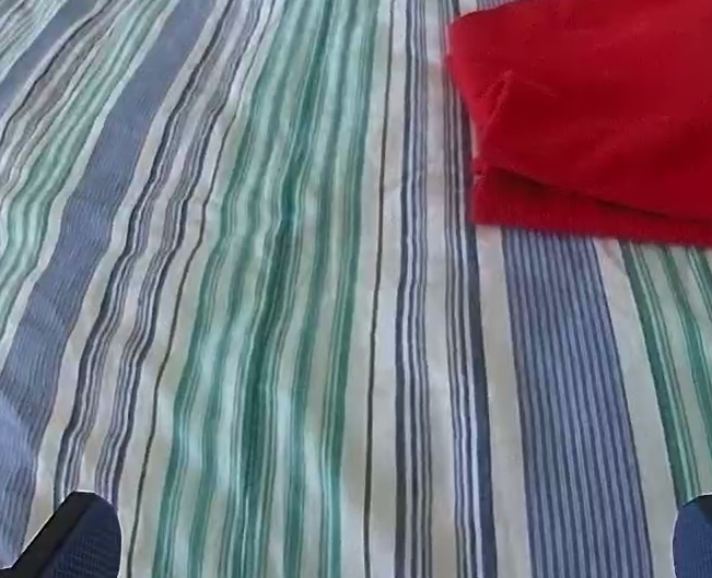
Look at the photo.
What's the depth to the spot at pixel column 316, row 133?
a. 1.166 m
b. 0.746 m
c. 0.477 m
c
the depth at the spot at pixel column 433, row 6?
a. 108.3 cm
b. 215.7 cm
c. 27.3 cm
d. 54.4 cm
d
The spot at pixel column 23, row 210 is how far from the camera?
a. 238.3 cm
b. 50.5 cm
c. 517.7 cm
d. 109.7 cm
b
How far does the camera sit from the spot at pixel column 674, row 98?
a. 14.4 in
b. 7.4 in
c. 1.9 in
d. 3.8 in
a
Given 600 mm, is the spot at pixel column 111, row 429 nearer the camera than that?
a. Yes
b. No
a
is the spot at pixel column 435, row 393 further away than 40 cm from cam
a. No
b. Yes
a
